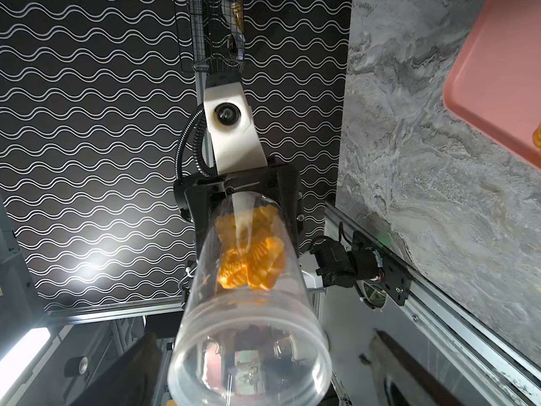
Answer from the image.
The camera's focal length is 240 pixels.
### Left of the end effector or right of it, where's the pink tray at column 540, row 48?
Right.

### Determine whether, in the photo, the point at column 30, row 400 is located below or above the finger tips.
Below.

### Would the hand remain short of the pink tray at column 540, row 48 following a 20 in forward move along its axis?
no

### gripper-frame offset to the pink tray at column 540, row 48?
11.1 in to the right, then 4.6 in up, then 9.1 in forward.

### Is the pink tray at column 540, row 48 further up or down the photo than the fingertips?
Up.

